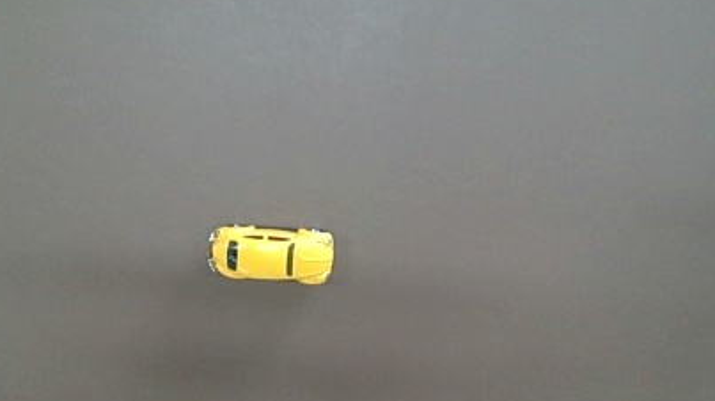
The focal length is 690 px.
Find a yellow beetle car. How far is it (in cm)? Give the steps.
Position in the image: (242, 251)
Edge pixels: (210, 250), (332, 258)
Apparent size = sqrt((332 - 210)**2 + (258 - 250)**2) = 122 px
True size ~ 10.6 cm
Distance = focal length * true size / apparent size = 690 * 10.6 / 122 = 60.0 cm
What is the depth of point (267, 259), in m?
0.59
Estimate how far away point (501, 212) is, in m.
0.62
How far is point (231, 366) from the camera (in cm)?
64.1
